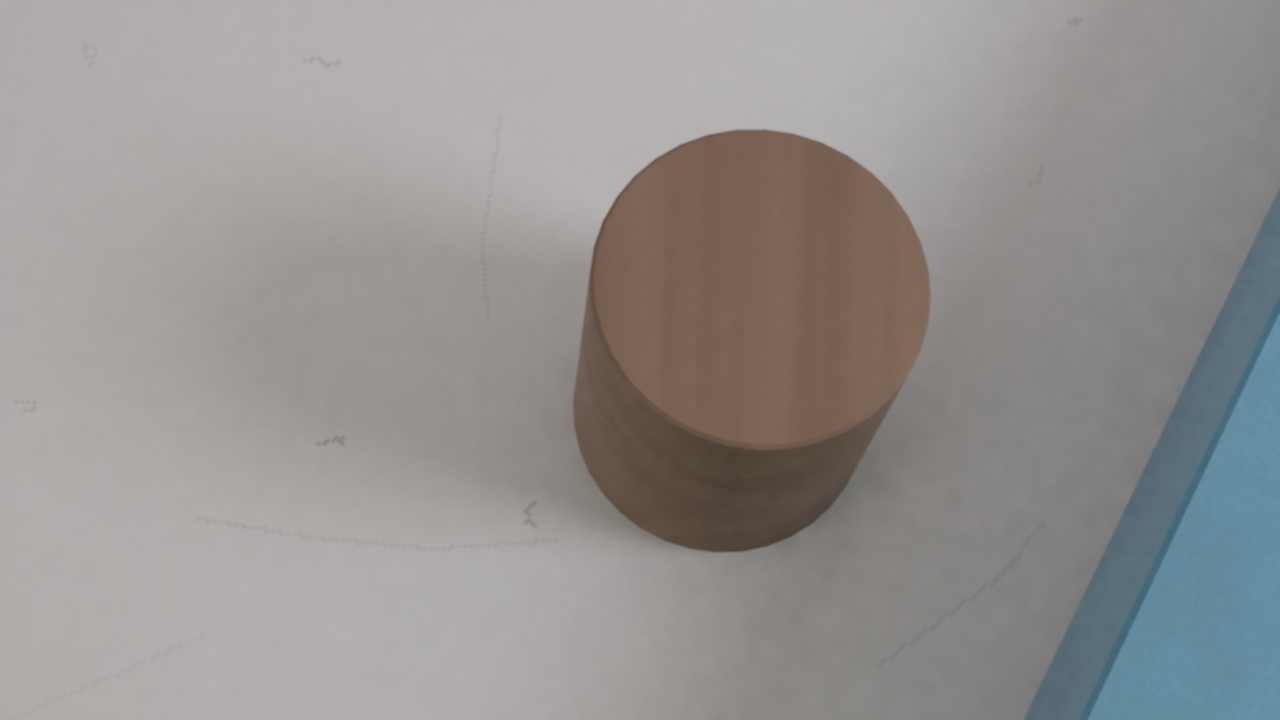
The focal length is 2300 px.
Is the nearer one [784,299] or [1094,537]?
[784,299]

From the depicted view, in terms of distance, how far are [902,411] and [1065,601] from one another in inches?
1.40

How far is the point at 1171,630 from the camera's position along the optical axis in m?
0.276

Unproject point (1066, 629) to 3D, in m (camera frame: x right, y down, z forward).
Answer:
(0.060, 0.038, 0.325)

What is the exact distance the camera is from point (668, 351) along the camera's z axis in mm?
280

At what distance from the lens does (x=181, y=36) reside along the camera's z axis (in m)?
0.346

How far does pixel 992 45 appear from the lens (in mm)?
355

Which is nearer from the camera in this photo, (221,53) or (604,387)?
(604,387)

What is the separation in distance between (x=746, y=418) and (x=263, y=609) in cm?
8.1

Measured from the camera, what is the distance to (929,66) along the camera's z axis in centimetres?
35.3

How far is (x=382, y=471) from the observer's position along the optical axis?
1.070ft

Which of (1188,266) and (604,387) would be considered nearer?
(604,387)

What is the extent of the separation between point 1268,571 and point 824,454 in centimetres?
5.5

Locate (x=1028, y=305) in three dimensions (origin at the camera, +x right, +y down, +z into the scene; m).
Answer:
(0.058, -0.008, 0.341)

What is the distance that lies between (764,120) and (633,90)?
0.067ft

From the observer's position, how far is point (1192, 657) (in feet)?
0.902

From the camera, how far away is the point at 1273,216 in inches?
13.33

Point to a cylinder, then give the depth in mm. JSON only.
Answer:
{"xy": [744, 336], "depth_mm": 281}
